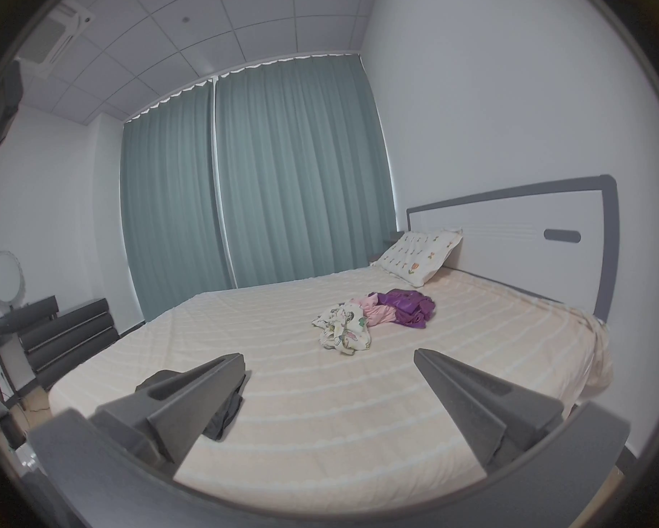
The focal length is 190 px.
Prompt: Estimate how far from the lens pixel (271, 109) is. Use a full sentence.
Response: Pixel (271, 109) is at a depth of 5.2ft.

Prompt: Hey, which is nearer the camera, pixel (331, 220) or pixel (343, 286)? Use a full sentence.
Response: Looking at pixel (331, 220) and pixel (343, 286), the camera sits closer to pixel (343, 286).

Prompt: From the camera, how far is pixel (321, 147)? Use a full sentence.
Response: The depth of pixel (321, 147) is 5.6ft.

